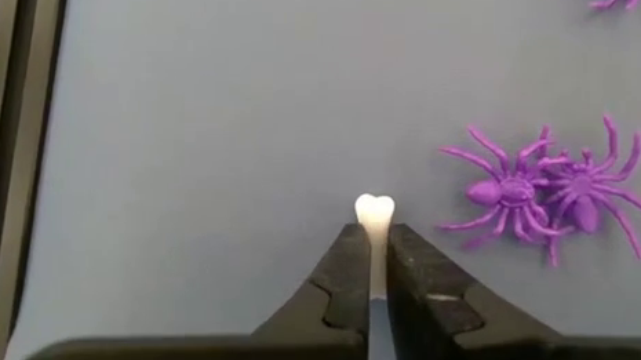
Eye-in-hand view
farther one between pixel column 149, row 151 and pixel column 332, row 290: Pixel column 149, row 151.
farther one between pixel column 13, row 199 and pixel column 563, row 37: Pixel column 13, row 199.
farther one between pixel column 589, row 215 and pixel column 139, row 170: Pixel column 139, row 170.
